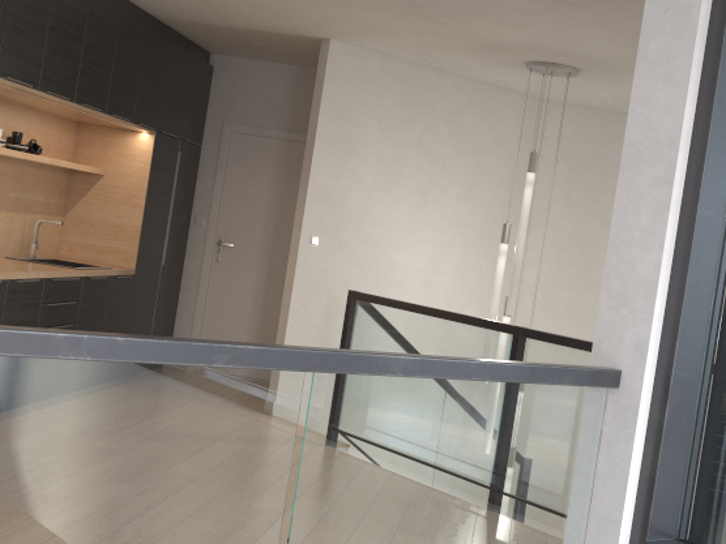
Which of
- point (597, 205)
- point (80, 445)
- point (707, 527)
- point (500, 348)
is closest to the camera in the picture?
point (80, 445)

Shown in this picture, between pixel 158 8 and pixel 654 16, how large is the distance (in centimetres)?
552

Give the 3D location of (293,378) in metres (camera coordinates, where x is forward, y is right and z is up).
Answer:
(2.54, -0.15, -0.23)

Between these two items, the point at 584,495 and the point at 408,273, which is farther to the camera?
the point at 408,273

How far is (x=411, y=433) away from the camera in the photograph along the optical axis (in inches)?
109

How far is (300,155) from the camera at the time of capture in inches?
389

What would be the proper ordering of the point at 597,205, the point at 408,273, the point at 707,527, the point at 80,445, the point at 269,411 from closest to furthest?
the point at 80,445, the point at 269,411, the point at 707,527, the point at 408,273, the point at 597,205

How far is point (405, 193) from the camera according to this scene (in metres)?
8.78

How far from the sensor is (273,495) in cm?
255

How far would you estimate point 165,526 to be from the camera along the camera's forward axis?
7.87ft

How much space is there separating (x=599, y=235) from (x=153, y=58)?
384 centimetres

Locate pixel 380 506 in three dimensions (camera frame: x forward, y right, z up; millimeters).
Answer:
(2730, 43, -551)

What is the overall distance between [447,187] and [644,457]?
6015mm

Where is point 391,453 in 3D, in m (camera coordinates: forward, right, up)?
(2.73, 0.07, -0.43)

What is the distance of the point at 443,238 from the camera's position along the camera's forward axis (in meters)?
9.05

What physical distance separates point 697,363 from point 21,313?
4.84 metres

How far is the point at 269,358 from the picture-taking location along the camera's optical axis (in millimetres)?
2474

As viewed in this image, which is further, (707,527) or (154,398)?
(707,527)

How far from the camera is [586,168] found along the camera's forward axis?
31.3 ft

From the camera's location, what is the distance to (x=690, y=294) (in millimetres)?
3082

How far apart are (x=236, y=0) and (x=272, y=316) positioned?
3331mm

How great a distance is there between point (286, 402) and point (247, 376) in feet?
0.40

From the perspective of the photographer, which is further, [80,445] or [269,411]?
[269,411]
